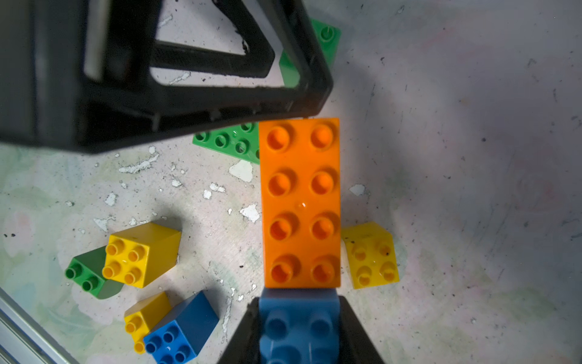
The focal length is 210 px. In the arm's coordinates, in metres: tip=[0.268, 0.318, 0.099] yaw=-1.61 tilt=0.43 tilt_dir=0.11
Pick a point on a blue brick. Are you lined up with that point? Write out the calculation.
Blue brick: pixel (299, 328)
Spot straight below the gripper: (295, 305)
Gap right in the image ≈ 0.003 m
Gap up in the image ≈ 0.002 m
Image right, in the arm's axes = (cos(yaw), sin(yaw)) = (cos(-1.61), sin(-1.61)) = (-0.039, -0.999)
Image up, in the arm's axes = (-sin(yaw), cos(yaw)) = (0.999, -0.039)
Move = gap right × image right + gap up × image up = 0.003 × (-0.039, -0.999) + 0.002 × (0.999, -0.039) = (0.002, -0.003) m
Target = tip + move = (0.268, 0.318) + (0.002, -0.003) = (0.270, 0.315) m
Length of the move = √(0.002² + (-0.003)²) = 0.004 m
Lined up (within 0.02 m)? 0.004 < 0.02, so yes
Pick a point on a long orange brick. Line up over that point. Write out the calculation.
Long orange brick: pixel (301, 205)
Spot straight below the gripper: (295, 305)
Gap right in the image ≈ 0.003 m
Gap up in the image ≈ 0.045 m
Image right, in the arm's axes = (cos(yaw), sin(yaw)) = (cos(-1.61), sin(-1.61)) = (-0.039, -0.999)
Image up, in the arm's axes = (-sin(yaw), cos(yaw)) = (0.999, -0.039)
Move = gap right × image right + gap up × image up = 0.003 × (-0.039, -0.999) + 0.045 × (0.999, -0.039) = (0.045, -0.005) m
Target = tip + move = (0.268, 0.318) + (0.045, -0.005) = (0.313, 0.313) m
Length of the move = √(0.045² + (-0.005)²) = 0.045 m
Already lined up (within 0.02 m)? 0.045 ≥ 0.02, so no
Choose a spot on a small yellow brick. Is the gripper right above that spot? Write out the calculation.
Small yellow brick: pixel (371, 255)
Spot straight below the gripper: (295, 305)
Gap right in the image ≈ 0.049 m
Gap up in the image ≈ 0.007 m
Image right, in the arm's axes = (cos(yaw), sin(yaw)) = (cos(-1.61), sin(-1.61)) = (-0.039, -0.999)
Image up, in the arm's axes = (-sin(yaw), cos(yaw)) = (0.999, -0.039)
Move = gap right × image right + gap up × image up = 0.049 × (-0.039, -0.999) + 0.007 × (0.999, -0.039) = (0.005, -0.049) m
Target = tip + move = (0.268, 0.318) + (0.005, -0.049) = (0.273, 0.269) m
Length of the move = √(0.005² + (-0.049)²) = 0.049 m
Lined up (within 0.02 m)? 0.049 ≥ 0.02, so no
